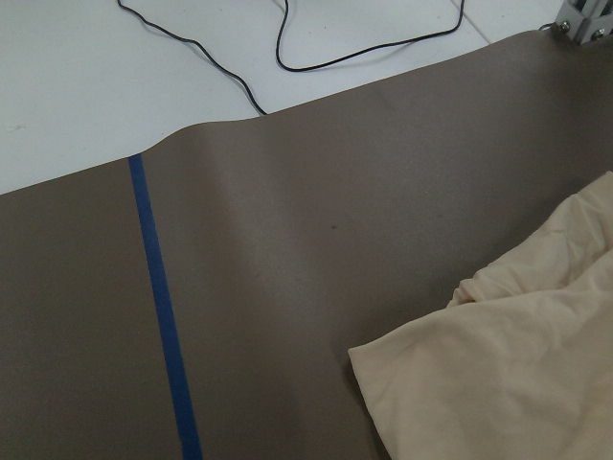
(1) Is pixel (283, 134) farther from the camera than pixel (122, 76)? Reply YES or NO.
Solution: NO.
(2) How far off is pixel (450, 272) from whoever took this picture, in mm? Roughly is fine. Digits only.
Solution: 280
(3) At what distance from the camera does pixel (182, 263) appear, in mm? Roughly is fine. Digits only.
Solution: 295
(4) Give me the range from the camera to pixel (355, 227). In mm, please. Roughly is fine. Digits only.
Solution: 300
(5) Please tell me the depth of pixel (32, 442) as seen from the camera. In mm, please. Roughly is fine. Digits only.
Solution: 245
(6) Can you tell how far pixel (81, 120) is from the camera, in mm? Roughly is fine. Digits only.
Solution: 516
(7) Find the real distance, not the image one, between pixel (122, 76) and pixel (32, 442). In mm, please. Roughly is fine. Digits only.
Solution: 441
